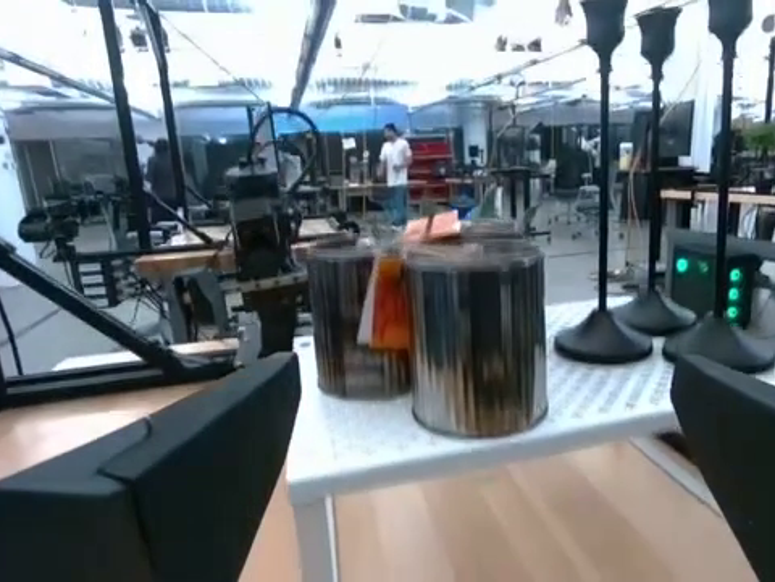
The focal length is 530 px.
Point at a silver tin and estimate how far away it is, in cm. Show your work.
Pixel: (475, 283)
Endpoints: (413, 340), (544, 337)
Apparent span = √((544 − 413)² + (340 − 337)²) = 131 px
True span ≈ 6.7 cm
Depth = focal length × true span / apparent span = 530 × 6.7 / 131 = 27.1 cm
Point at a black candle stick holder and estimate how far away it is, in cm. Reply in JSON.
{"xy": [601, 340], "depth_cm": 36.1}
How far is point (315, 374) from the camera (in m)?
0.362
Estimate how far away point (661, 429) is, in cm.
28.7
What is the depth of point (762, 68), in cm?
359.2
